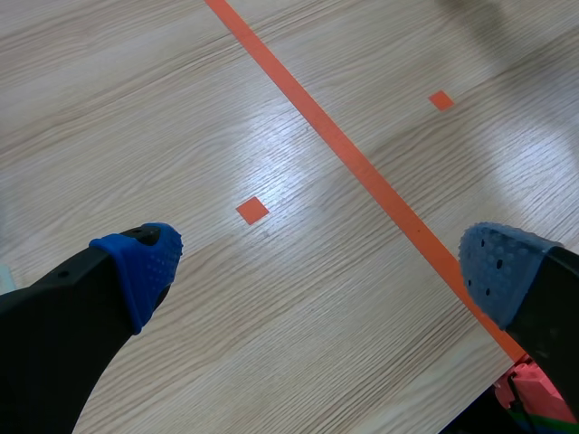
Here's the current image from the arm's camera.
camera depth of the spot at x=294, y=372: 9.8 inches
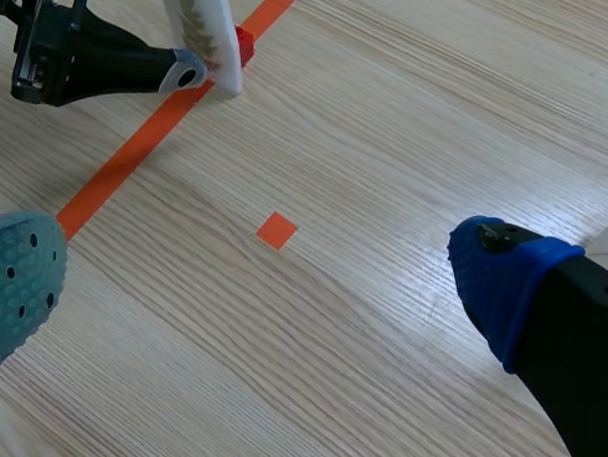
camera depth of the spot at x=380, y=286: 12.0 inches
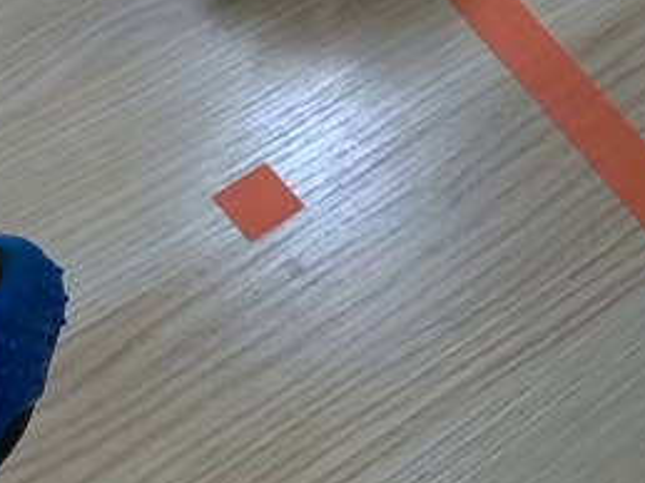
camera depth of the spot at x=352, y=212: 11.5 inches
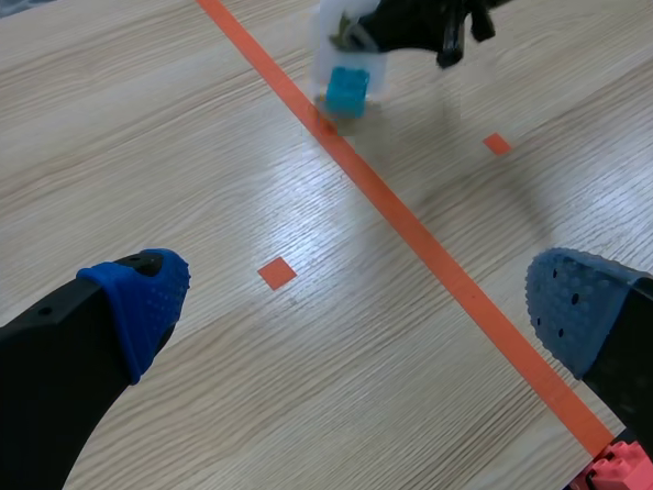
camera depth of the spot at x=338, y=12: 12.0 inches
